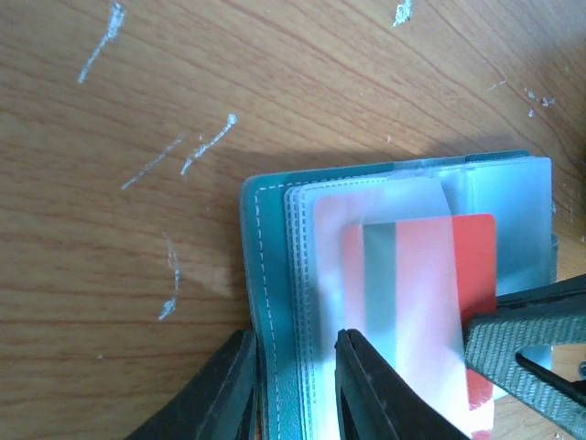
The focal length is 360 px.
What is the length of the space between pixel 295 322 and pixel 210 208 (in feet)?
0.119

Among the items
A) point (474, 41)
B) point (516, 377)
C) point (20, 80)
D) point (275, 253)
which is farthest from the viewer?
point (474, 41)

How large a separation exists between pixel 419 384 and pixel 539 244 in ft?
0.261

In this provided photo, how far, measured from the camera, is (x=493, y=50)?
155 millimetres

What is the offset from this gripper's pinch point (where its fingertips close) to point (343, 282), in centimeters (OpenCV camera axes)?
(1.3, -1.8, 0.1)

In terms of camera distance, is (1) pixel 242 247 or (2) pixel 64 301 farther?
(1) pixel 242 247

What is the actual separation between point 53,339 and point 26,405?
0.013 metres

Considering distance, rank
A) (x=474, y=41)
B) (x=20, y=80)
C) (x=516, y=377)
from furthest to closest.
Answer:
(x=474, y=41)
(x=516, y=377)
(x=20, y=80)

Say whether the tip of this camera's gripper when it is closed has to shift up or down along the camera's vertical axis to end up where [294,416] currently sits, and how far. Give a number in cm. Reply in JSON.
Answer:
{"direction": "down", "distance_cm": 1.7}

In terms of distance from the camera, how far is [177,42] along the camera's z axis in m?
0.082

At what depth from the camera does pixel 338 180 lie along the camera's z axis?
9.7 centimetres

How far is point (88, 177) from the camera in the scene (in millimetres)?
74

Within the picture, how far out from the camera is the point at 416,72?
12.8cm

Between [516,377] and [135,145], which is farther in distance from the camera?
[516,377]

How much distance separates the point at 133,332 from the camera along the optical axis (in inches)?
3.19

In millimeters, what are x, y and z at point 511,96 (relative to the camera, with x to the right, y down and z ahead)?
(104, -58, 166)

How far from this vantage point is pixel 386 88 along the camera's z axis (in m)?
0.120

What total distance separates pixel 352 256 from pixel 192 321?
45mm

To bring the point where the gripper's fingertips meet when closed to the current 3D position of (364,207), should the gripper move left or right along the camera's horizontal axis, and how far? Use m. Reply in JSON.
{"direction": "right", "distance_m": 0.019}

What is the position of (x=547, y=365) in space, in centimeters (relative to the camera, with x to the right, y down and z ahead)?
(9.4, 5.3, 13.0)

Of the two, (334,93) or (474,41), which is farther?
(474,41)

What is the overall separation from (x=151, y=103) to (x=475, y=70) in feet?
0.439

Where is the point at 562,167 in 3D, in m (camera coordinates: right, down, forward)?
(0.157, -0.031, 0.204)

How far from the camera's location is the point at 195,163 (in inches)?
3.40

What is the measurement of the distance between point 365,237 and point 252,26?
0.063 metres

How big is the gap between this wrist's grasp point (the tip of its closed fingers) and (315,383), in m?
0.010

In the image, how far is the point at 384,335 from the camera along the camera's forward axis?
0.347 ft
